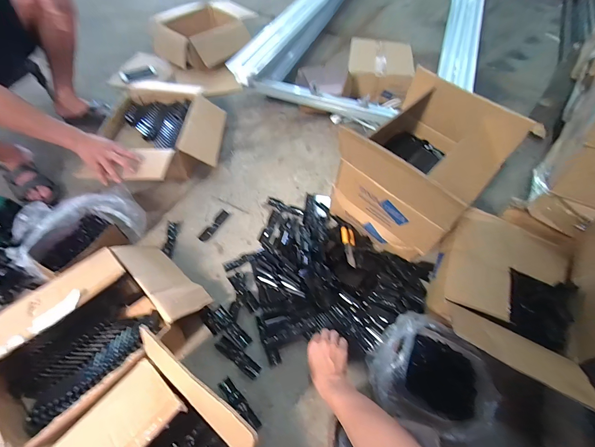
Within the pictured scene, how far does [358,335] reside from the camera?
72.3 centimetres

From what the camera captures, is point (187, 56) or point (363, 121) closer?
point (363, 121)

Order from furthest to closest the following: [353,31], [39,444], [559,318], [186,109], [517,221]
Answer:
[353,31] > [186,109] > [517,221] > [559,318] > [39,444]

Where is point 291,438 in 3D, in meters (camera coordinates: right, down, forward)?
(-0.013, 0.462, 0.643)

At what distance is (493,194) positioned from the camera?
1172mm

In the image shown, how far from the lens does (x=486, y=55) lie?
5.601 ft

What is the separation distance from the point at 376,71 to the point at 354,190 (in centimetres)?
70.0

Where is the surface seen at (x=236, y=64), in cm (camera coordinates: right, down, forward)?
(-22.9, -59.7, 112.3)

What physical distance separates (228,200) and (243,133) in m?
0.35

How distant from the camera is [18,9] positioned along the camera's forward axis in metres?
0.89

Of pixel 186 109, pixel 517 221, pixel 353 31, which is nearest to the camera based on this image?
pixel 517 221

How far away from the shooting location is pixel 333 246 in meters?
0.85

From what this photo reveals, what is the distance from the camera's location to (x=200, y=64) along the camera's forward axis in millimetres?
1420

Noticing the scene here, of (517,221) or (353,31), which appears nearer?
(517,221)

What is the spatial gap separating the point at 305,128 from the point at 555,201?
84.1cm

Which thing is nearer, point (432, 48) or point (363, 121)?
point (363, 121)

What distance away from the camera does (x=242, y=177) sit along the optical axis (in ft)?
3.50

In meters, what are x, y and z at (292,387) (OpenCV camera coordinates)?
(-0.011, 0.379, 0.694)

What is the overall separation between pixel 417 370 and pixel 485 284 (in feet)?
0.85

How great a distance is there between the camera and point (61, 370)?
2.089 ft

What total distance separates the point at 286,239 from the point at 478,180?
523 millimetres

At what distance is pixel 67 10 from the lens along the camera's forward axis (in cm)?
85.7

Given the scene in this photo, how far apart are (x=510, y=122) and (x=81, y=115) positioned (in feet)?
4.60
